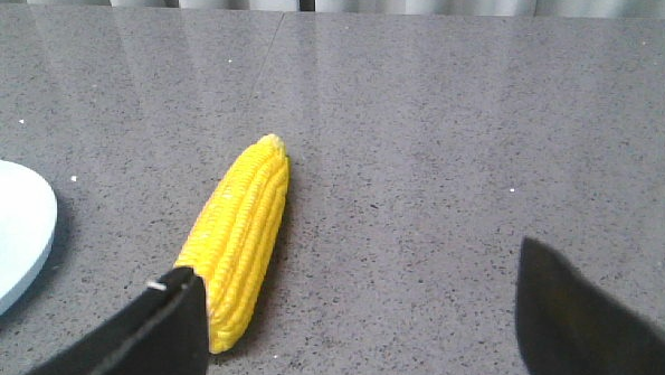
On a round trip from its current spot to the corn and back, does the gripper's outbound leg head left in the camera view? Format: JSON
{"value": "yes"}
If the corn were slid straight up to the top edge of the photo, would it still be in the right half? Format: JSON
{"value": "no"}
